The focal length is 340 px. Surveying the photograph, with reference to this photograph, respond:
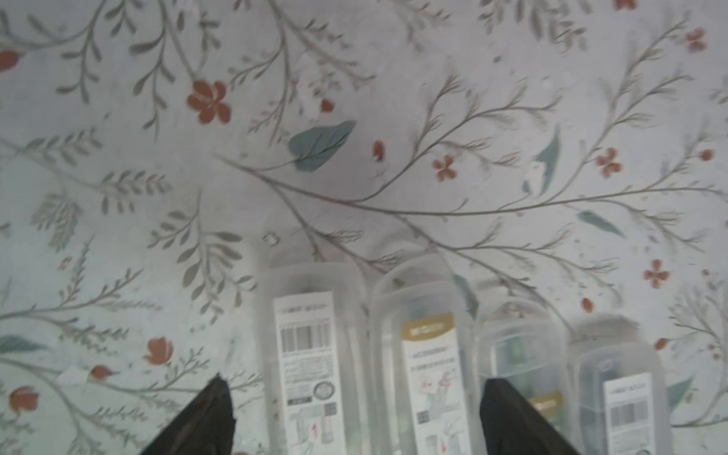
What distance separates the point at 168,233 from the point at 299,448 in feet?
0.332

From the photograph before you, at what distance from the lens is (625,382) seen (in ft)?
0.537

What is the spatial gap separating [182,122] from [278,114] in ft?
0.133

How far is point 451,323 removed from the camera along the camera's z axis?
15.4 cm

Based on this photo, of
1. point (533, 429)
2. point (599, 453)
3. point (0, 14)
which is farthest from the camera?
point (599, 453)

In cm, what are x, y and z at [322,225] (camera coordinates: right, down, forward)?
(-1.9, -0.1, 15.7)

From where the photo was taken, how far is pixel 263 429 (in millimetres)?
165

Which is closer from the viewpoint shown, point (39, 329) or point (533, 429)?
point (533, 429)

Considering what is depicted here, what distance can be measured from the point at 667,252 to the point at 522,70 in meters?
0.117

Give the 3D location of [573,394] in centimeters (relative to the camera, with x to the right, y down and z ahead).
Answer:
(9.9, 7.3, 16.8)

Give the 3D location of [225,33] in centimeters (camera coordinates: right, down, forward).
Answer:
(-5.9, -7.8, 14.3)

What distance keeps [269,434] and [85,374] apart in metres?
0.083

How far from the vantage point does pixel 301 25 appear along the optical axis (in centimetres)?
14.6

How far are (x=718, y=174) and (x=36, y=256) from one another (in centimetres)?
32.5

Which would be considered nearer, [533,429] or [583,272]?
[533,429]

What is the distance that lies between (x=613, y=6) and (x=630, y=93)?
0.131 ft

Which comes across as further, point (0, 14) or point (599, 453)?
point (599, 453)

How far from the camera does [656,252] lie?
177 millimetres

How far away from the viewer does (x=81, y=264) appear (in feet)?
0.485

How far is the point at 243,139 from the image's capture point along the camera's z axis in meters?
0.149

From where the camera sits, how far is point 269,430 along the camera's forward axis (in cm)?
16.3

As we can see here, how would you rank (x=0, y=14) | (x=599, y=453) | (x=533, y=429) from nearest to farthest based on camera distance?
1. (x=533, y=429)
2. (x=0, y=14)
3. (x=599, y=453)

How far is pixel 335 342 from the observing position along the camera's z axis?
0.489 ft
